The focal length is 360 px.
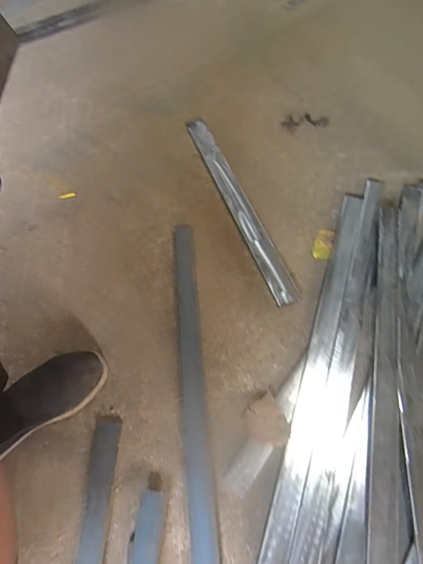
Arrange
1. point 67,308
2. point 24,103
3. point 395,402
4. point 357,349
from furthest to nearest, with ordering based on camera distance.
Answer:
point 24,103 → point 67,308 → point 357,349 → point 395,402

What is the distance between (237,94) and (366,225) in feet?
1.86

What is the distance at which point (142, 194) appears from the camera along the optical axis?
0.88 meters

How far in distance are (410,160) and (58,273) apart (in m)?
0.87

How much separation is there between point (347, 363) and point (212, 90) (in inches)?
34.18

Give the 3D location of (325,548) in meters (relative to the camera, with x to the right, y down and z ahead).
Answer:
(0.160, 0.373, 0.499)

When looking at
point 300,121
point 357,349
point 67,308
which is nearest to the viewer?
point 357,349

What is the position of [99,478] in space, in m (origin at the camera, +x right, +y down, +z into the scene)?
(-0.178, 0.312, 0.565)

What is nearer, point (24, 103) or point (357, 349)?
point (357, 349)

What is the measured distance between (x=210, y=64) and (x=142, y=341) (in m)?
0.92

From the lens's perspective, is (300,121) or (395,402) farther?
(300,121)

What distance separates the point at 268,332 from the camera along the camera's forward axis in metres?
0.68

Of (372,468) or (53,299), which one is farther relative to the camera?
(53,299)

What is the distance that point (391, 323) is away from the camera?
0.64 meters

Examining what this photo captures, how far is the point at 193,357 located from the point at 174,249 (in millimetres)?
246

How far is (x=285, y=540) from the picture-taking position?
50.8 cm

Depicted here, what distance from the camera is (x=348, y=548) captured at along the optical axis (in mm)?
493

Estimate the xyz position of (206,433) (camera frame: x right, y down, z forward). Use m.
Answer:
(-0.008, 0.251, 0.594)

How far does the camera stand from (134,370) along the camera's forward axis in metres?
0.65

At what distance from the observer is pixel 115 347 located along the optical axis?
67.9 cm

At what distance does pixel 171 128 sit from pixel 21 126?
1.457 feet

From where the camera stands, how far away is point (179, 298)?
0.71 metres

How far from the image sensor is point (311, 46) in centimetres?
116.7
